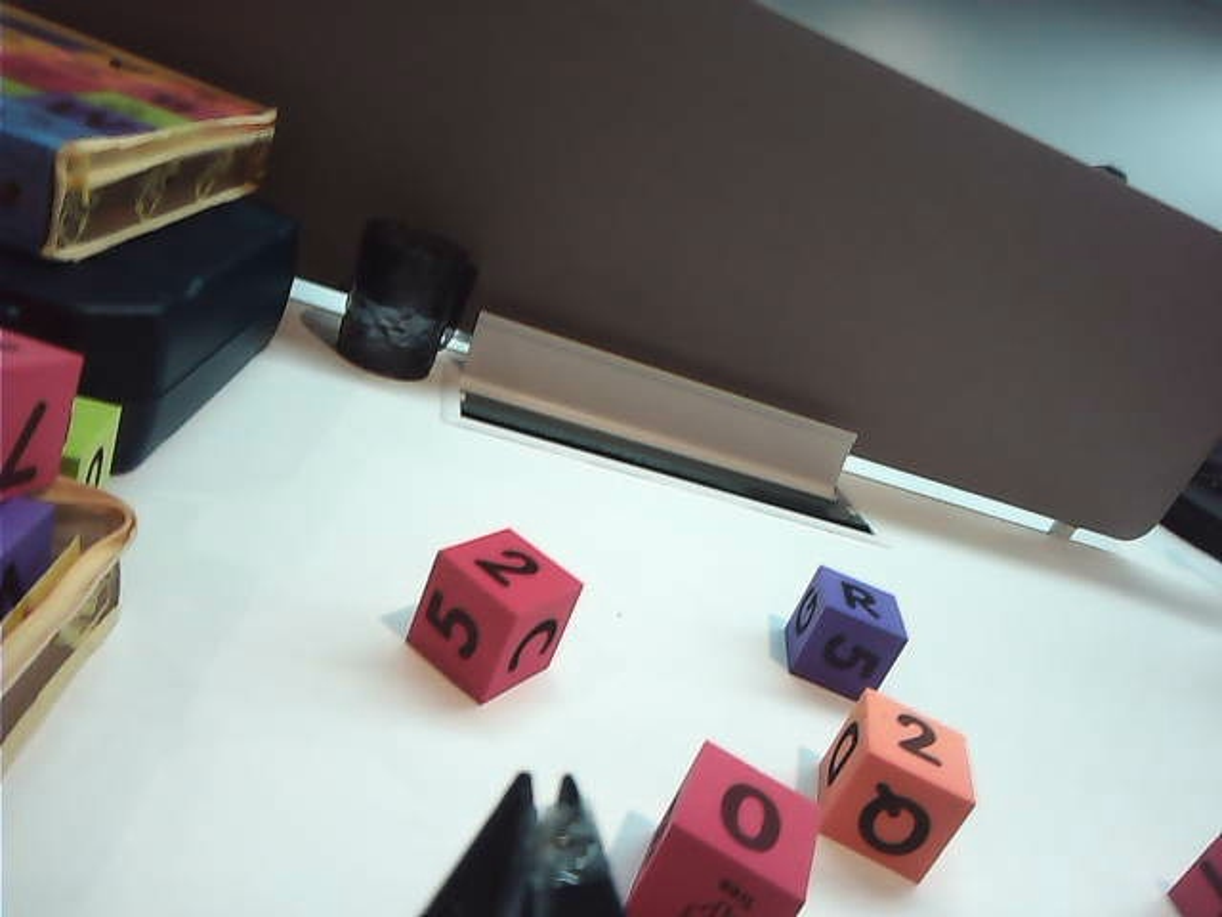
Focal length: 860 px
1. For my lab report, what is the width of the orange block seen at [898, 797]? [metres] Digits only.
0.065
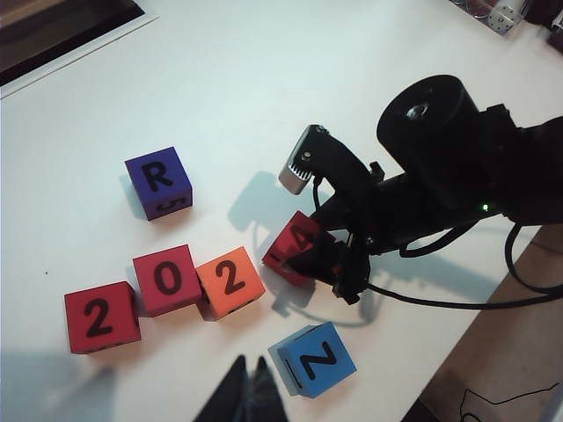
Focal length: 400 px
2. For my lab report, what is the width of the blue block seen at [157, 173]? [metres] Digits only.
0.050
